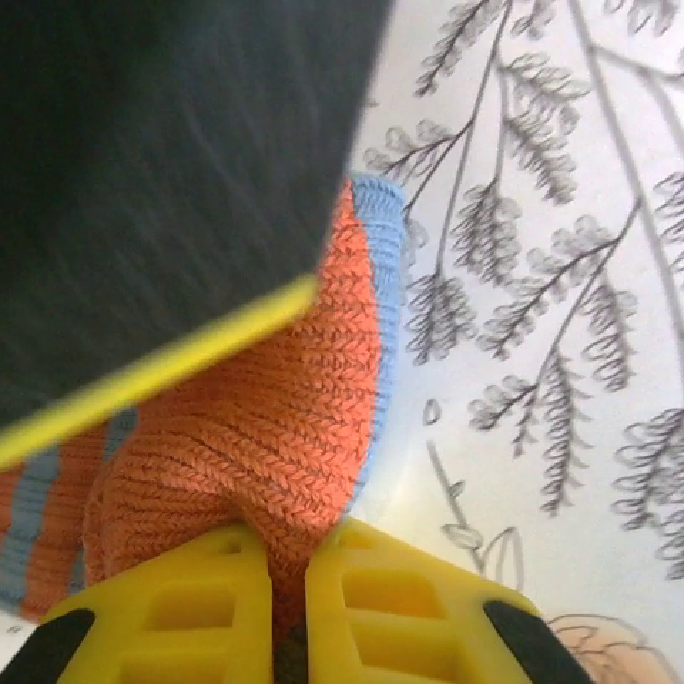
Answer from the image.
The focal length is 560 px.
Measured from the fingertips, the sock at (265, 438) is 0.025m away.
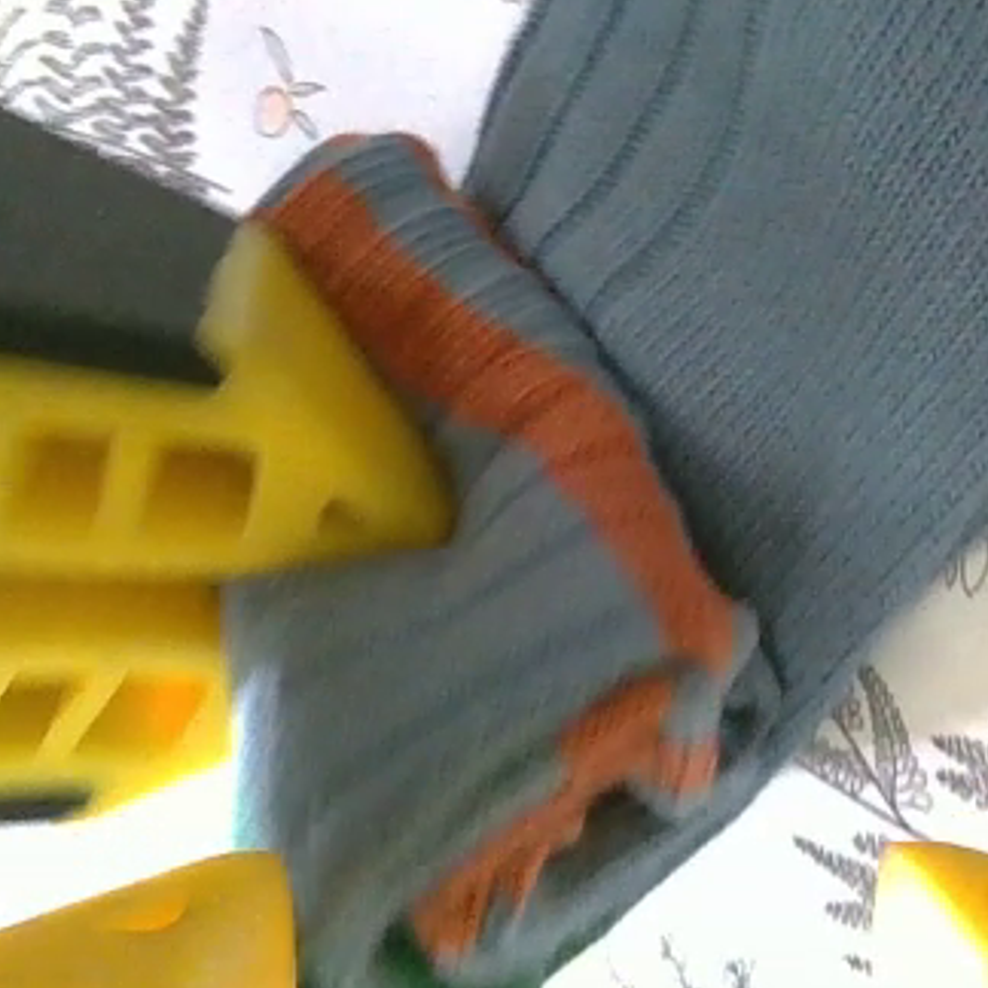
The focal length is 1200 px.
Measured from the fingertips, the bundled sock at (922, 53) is 0.080m away.
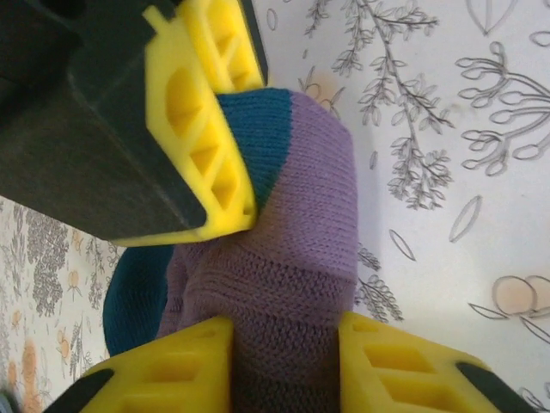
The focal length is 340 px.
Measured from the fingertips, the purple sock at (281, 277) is 0.023m away.
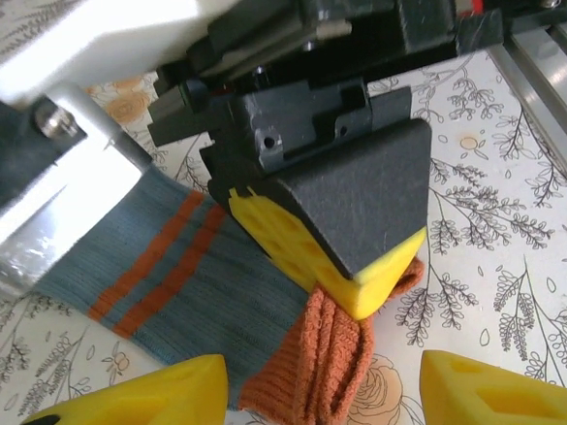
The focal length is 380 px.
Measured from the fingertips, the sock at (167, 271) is 0.114m away.
